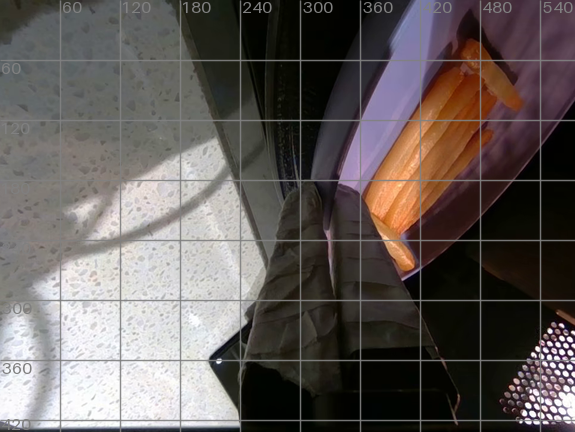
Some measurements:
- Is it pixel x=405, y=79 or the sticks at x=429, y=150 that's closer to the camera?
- Pixel x=405, y=79
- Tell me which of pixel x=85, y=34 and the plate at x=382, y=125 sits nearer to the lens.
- Pixel x=85, y=34
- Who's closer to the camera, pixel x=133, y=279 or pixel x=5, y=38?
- Pixel x=5, y=38
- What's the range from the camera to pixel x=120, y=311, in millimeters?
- Approx. 214 millimeters
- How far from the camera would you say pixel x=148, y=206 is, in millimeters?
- Approx. 187 millimeters
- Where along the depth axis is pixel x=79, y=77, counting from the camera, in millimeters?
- Approx. 135 millimeters
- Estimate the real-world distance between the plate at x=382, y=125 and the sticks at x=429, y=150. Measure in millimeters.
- Approx. 36 millimeters
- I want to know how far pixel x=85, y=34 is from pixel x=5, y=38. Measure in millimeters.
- Approx. 23 millimeters
